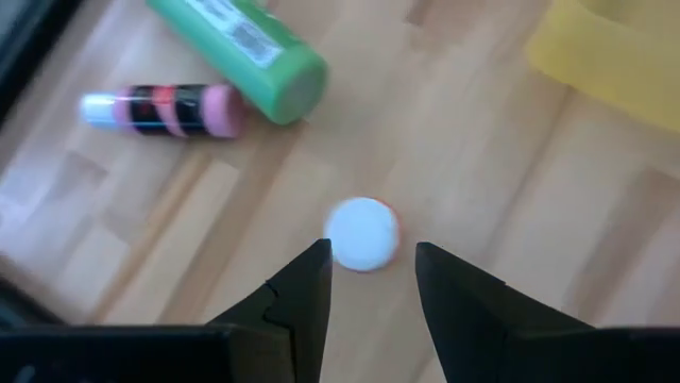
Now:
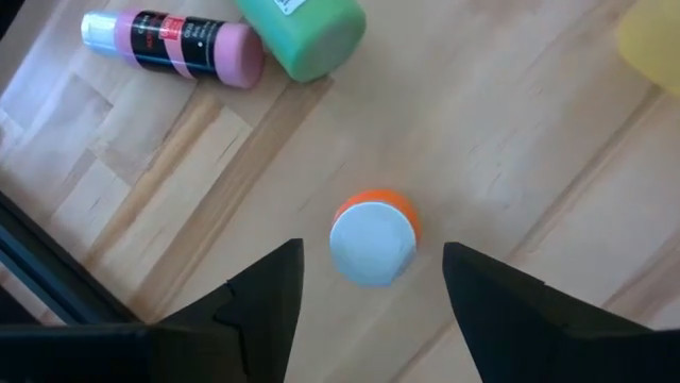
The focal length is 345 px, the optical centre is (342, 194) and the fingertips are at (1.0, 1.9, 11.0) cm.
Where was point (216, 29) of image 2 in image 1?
[203, 90]
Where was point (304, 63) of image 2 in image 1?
[281, 108]
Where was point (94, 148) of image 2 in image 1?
[92, 213]
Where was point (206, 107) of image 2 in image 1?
[197, 161]
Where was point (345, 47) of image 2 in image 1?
[314, 91]
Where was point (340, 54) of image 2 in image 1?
[311, 98]
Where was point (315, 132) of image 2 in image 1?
[297, 167]
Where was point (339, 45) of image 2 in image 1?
[309, 90]
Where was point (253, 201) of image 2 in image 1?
[249, 237]
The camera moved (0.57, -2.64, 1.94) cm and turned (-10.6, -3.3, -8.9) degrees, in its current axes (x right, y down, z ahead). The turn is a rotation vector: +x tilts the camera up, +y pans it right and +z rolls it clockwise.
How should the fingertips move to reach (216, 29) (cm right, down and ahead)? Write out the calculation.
In image 1: (203, 90)
Lens distortion: small
With the camera's turn undone = (203, 90) rotated by (10.6, 3.3, 8.9) degrees = (239, -2)
Shift in y = -2 - 29 = -31 px
Pixels from centre = -2 - 194 = -196 px
Depth = (focal length * move down - pixels from centre * move ahead) / shift = (345 * (-2.64) - (-196) * 1.94) / (-31) = (-910.8 - (-380.24)) / (-31) = -530.56 / (-31) = 17.1 cm
Right of the camera = (x - centre x) * depth / focal length = (216 - 342) * 17.1 / 345 = -6.2 cm
Down from the camera = (y - centre y) * depth / focal length = (29 - 194) * 17.1 / 345 = -8.2 cm
From the fingertips = (right, down, depth) - fingertips = (-6.2, -8.2, 17.1) - (1.0, 1.9, 11.0) = (-7.2, -10.1, 6.1) cm
Between the fingers? no
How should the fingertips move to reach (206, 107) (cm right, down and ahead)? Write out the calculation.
In image 1: (197, 161)
Lens distortion: small
With the camera's turn undone = (197, 161) rotated by (10.6, 3.3, 8.9) degrees = (226, 75)
Shift in y = 75 - 107 = -32 px
Pixels from centre = 75 - 194 = -119 px
Depth = (focal length * move down - pixels from centre * move ahead) / shift = (345 * (-2.64) - (-119) * 1.94) / (-32) = (-910.8 - (-230.86)) / (-32) = -679.94 / (-32) = 21.2 cm
Right of the camera = (x - centre x) * depth / focal length = (206 - 342) * 21.2 / 345 = -8.4 cm
Down from the camera = (y - centre y) * depth / focal length = (107 - 194) * 21.2 / 345 = -5.3 cm
From the fingertips = (right, down, depth) - fingertips = (-8.4, -5.3, 21.2) - (1.0, 1.9, 11.0) = (-9.4, -7.2, 10.2) cm
Between the fingers? no
